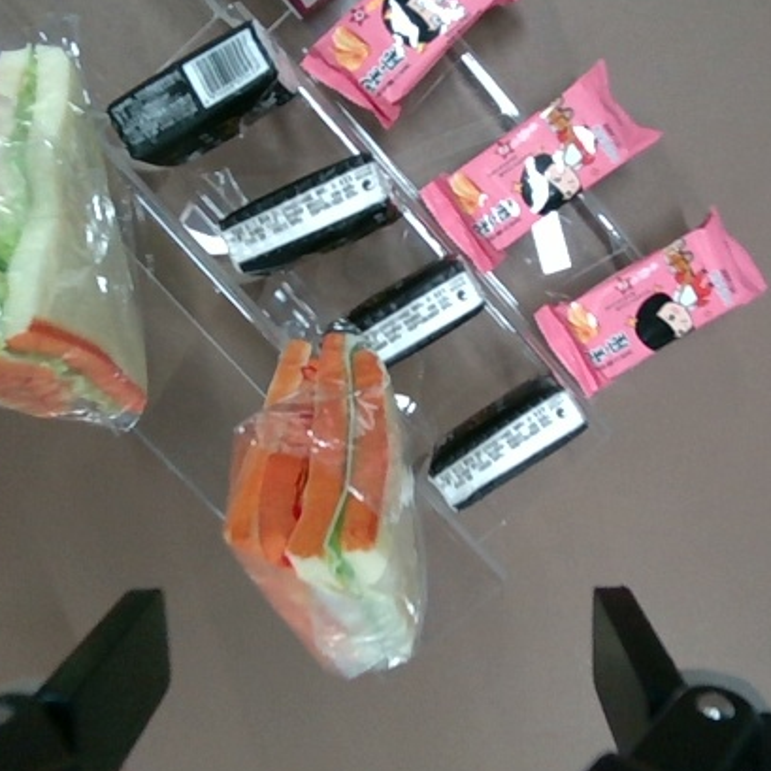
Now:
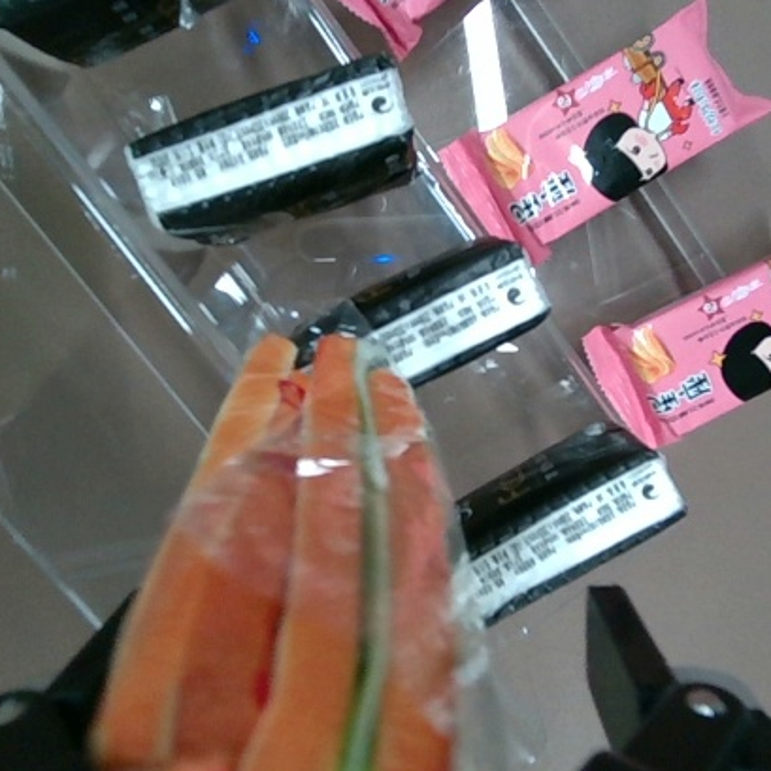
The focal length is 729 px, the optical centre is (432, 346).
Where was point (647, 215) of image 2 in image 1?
[586, 216]
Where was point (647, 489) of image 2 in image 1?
[559, 411]
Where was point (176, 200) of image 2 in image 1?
[248, 254]
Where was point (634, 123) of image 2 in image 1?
[554, 160]
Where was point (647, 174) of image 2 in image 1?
[567, 195]
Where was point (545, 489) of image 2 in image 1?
[496, 417]
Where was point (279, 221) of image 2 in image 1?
[313, 257]
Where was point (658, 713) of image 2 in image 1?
on the gripper
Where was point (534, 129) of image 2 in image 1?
[484, 171]
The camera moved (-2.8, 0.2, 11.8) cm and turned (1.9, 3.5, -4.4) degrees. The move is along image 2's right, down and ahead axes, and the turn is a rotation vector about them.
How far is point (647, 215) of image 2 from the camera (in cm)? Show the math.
In image 1: (586, 216)
Lens distortion: small
Without the rotation = (586, 216) rotated by (-1.9, -3.5, 4.4) degrees = (548, 252)
Disparity in x = 548 - 647 = -99 px
Pixels from centre = 548 - 432 = 116 px
Depth = (focal length * move right - pixels from centre * move ahead) / disparity = (729 * (-2.8) - 116 * 11.8) / (-99) = (-2041.2 - 1368.8) / (-99) = -3410 / (-99) = 34.4 cm
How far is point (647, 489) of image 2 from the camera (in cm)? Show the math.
In image 1: (559, 411)
Lens distortion: small
Without the rotation = (559, 411) rotated by (-1.9, -3.5, 4.4) degrees = (508, 443)
Disparity in x = 508 - 647 = -139 px
Pixels from centre = 508 - 432 = 76 px
Depth = (focal length * move right - pixels from centre * move ahead) / disparity = (729 * (-2.8) - 76 * 11.8) / (-139) = (-2041.2 - 896.8) / (-139) = -2938 / (-139) = 21.1 cm
